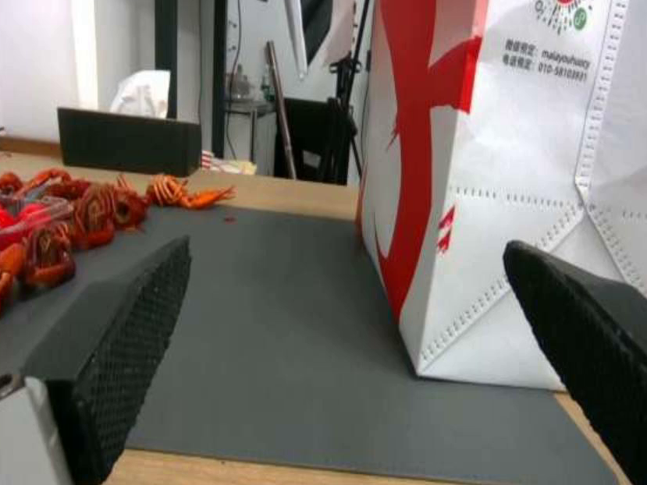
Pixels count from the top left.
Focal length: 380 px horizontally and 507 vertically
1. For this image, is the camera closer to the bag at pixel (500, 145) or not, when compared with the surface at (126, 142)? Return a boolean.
True
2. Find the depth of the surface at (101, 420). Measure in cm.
7.5 cm.
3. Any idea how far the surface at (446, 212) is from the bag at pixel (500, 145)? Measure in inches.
1.6 in.
